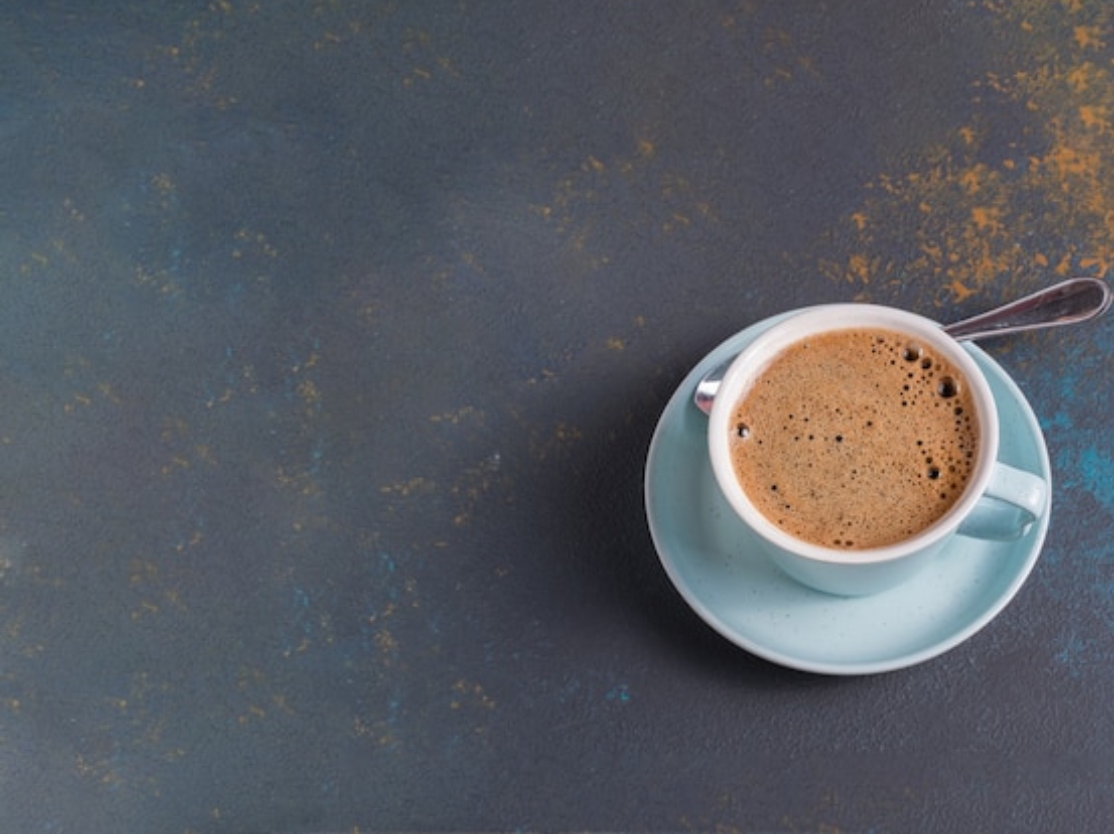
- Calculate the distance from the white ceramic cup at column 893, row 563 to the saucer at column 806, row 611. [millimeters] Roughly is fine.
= 53
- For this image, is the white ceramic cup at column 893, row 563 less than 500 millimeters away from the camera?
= no
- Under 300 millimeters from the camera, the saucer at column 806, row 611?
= no
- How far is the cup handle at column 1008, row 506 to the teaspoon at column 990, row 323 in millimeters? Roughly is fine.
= 93
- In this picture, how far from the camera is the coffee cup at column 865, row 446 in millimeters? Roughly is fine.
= 633
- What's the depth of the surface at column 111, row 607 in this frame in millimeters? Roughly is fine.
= 716
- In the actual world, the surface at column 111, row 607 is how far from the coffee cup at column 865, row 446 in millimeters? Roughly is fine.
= 280
